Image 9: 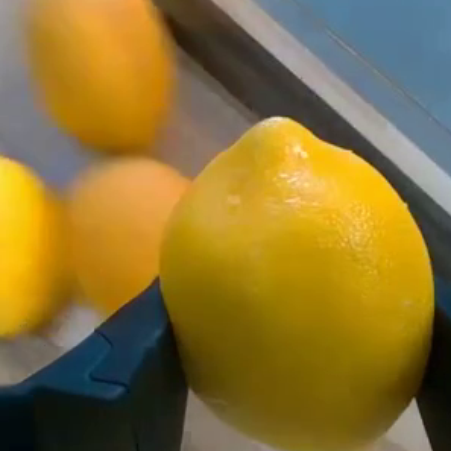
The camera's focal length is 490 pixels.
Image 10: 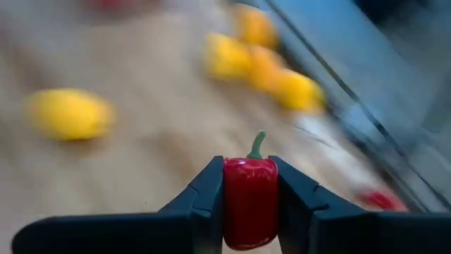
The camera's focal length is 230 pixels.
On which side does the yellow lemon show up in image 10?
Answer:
left
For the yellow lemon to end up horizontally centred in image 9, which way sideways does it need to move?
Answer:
left
